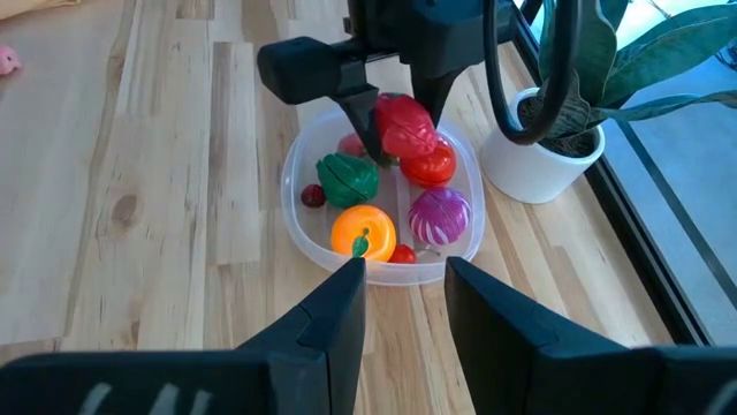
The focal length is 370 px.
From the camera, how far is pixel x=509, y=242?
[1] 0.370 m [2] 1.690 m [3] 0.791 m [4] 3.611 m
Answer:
[1] 0.370 m
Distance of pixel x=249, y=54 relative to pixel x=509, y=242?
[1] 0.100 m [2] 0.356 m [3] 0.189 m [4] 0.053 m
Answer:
[2] 0.356 m
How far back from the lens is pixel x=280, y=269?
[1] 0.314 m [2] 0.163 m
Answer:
[1] 0.314 m
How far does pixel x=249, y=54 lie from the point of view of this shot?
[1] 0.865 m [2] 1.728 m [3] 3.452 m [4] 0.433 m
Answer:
[4] 0.433 m
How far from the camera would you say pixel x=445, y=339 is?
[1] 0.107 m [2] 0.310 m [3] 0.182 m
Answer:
[2] 0.310 m
